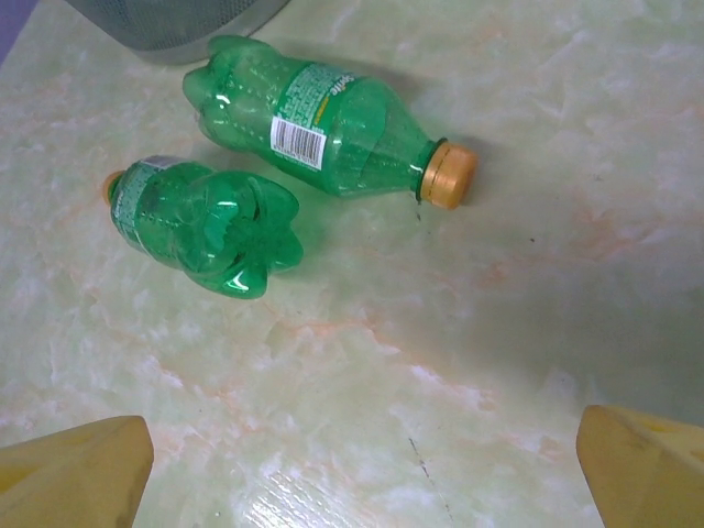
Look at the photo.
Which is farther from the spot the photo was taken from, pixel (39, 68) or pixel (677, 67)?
pixel (39, 68)
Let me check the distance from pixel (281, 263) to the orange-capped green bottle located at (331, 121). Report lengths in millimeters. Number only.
73
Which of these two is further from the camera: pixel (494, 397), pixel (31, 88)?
pixel (31, 88)
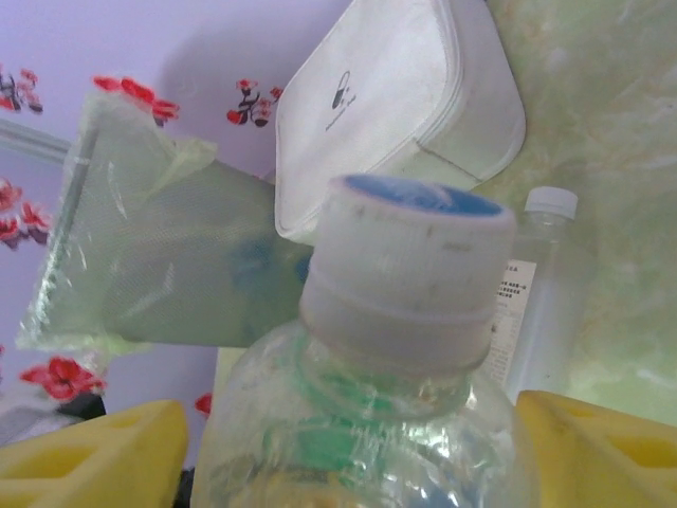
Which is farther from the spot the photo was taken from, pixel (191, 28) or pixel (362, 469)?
pixel (191, 28)
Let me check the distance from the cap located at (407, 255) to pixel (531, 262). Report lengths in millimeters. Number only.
196
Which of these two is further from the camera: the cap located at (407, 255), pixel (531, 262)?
pixel (531, 262)
